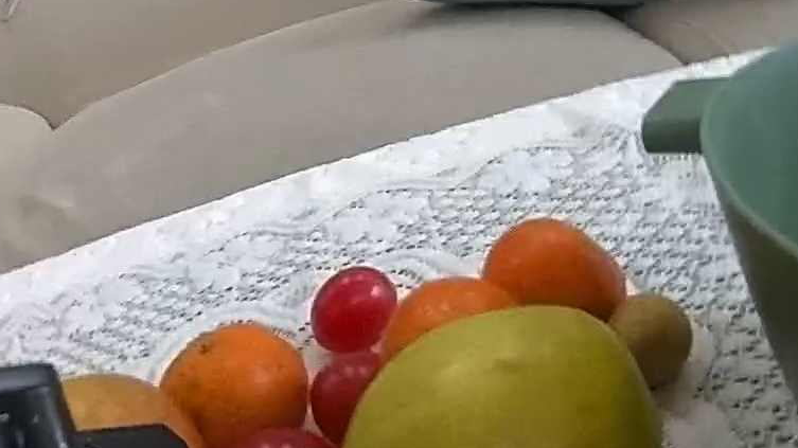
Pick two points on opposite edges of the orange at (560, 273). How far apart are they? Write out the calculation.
Real size ≈ 4.0 cm
Opposite edges: (503, 234), (613, 309)
Size in pixels = √((613 - 503)² + (309 - 234)²) = 133 px
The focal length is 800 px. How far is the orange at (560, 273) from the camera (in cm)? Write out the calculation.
Depth = focal length · real size / size in pixels = 800 · 4.0 / 133 = 24.1 cm
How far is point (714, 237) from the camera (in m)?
0.293
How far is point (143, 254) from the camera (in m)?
0.424
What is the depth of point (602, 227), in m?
0.320
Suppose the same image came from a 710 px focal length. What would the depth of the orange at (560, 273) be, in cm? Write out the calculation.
Depth = focal length · real size / size in pixels = 710 · 4.0 / 133 = 21.4 cm
